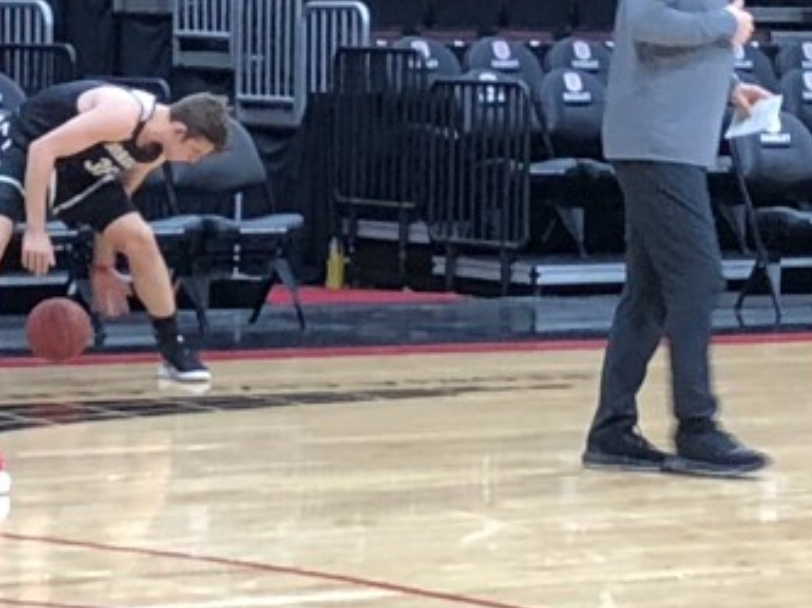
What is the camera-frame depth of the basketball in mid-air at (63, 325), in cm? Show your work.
Edge pixels: (25, 329), (93, 330)
True span across the line of sight ~ 22.8 cm
Span in pixels = sqrt((93 - 25)**2 + (330 - 329)**2) = 68 px
Focal length ~ 3090 px
Depth = focal length * true span / span in pixels = 3090 * 22.8 / 68 = 1036.1 cm
